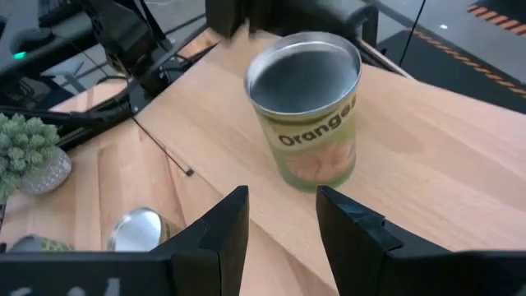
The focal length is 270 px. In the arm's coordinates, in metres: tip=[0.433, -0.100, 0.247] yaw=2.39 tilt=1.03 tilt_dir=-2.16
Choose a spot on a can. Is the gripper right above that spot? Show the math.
Can: pixel (143, 229)
Spot straight below the gripper: (314, 260)
Offset right in the image: about -0.190 m
Offset up in the image: about 0.057 m
Image right, in the arm's axes = (cos(yaw), sin(yaw)) = (cos(2.39), sin(2.39)) = (-0.731, 0.683)
Image up, in the arm's axes = (-sin(yaw), cos(yaw)) = (-0.683, -0.731)
Move = offset right * image right + offset up * image up = -0.190 * (-0.731, 0.683) + 0.057 * (-0.683, -0.731) = (0.100, -0.171) m
New position = tip + move = (0.433, -0.100) + (0.100, -0.171) = (0.533, -0.271) m
Length of the move = sqrt(0.100^2 + (-0.171)^2) = 0.198 m
Lined up (within 0.02 m)? 0.198 >= 0.02, so no
